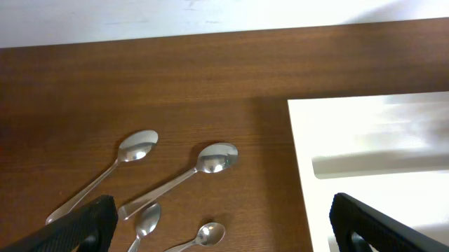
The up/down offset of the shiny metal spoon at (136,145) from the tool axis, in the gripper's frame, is 10.4cm down.
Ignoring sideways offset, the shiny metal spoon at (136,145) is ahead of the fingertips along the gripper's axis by 22.3cm.
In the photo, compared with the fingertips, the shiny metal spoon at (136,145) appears higher.
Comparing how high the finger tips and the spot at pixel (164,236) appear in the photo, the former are higher.
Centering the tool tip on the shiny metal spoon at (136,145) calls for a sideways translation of 13.3cm to the left.
